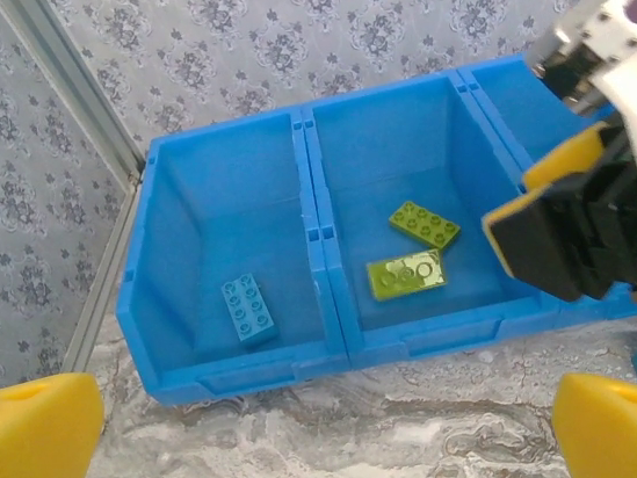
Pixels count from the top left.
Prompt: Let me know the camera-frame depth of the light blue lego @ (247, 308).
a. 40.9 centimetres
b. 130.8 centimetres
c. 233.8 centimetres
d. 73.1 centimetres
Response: a

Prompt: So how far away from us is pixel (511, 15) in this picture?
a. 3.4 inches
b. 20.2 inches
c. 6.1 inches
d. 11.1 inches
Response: b

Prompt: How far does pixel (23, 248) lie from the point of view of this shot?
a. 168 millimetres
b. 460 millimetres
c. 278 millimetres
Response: b

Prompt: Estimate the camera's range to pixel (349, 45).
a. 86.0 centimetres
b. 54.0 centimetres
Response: b

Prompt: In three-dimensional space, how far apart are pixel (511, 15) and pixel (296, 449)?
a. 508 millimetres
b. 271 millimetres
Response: a

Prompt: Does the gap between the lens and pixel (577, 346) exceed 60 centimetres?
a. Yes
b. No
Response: b

